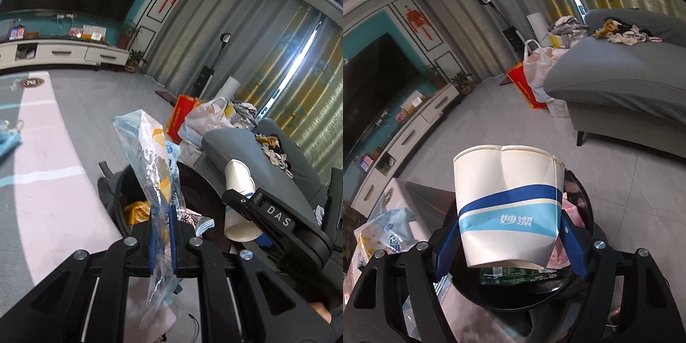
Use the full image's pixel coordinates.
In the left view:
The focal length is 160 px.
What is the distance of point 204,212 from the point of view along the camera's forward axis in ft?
1.144

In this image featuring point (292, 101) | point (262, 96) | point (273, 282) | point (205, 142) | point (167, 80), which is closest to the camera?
point (273, 282)

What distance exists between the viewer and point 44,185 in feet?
0.539

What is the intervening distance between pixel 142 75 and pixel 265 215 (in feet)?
9.079

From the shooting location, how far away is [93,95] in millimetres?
1184

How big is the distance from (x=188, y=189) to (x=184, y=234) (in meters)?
0.275

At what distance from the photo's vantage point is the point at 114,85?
4.979 feet

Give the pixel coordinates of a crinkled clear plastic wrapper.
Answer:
(153, 158)

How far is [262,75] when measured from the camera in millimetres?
1365

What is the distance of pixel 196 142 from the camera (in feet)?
3.348

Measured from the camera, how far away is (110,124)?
102.0 cm

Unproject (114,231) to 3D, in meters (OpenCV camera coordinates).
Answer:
(-0.069, 0.075, 0.182)

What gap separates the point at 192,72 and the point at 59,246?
2337 millimetres

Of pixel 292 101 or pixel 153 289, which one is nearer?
pixel 153 289

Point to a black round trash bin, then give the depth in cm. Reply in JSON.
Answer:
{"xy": [202, 185], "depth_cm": 34.5}

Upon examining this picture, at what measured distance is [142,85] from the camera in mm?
1886

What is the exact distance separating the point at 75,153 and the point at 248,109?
1.337 m

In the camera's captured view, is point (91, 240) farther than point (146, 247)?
Yes

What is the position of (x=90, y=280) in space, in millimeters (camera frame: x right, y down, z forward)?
(-36, 49, 54)
